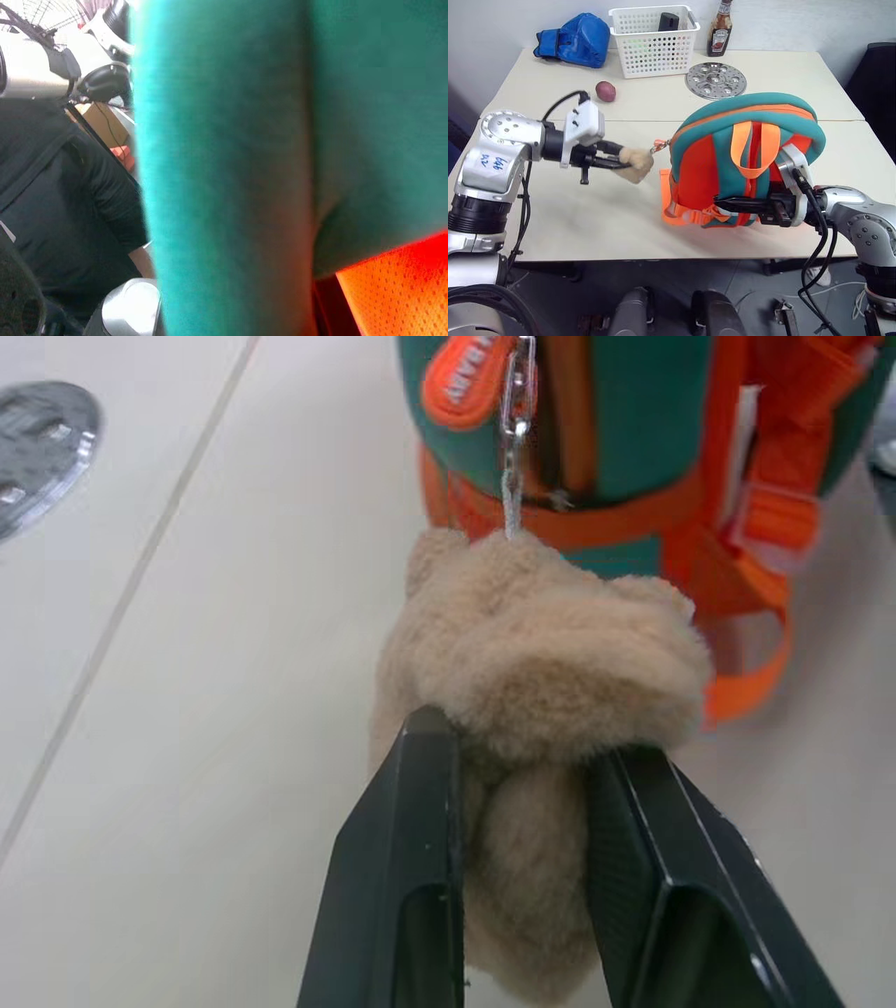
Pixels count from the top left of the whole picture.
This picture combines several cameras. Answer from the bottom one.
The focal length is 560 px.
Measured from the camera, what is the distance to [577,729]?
7.0cm

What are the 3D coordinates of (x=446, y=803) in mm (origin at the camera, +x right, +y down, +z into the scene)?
(0, 15, 65)

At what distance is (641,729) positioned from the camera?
70 millimetres

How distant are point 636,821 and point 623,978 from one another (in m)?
0.02

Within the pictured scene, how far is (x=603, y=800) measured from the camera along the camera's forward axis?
68 mm

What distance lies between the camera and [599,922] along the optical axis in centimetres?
7.1

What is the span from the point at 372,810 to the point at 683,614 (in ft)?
0.17

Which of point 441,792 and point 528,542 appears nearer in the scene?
point 441,792

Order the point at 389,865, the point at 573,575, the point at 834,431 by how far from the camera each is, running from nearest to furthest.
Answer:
the point at 389,865 → the point at 573,575 → the point at 834,431

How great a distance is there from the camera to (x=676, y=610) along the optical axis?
0.252 feet

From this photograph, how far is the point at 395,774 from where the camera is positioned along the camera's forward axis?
0.219 ft

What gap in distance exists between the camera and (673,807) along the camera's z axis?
0.210 ft

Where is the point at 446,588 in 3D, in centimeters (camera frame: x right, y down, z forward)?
(0.0, -1.5, 9.7)

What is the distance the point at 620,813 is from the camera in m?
0.07

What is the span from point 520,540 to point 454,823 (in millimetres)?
57

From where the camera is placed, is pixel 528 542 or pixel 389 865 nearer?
pixel 389 865

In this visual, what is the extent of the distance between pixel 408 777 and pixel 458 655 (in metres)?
0.02
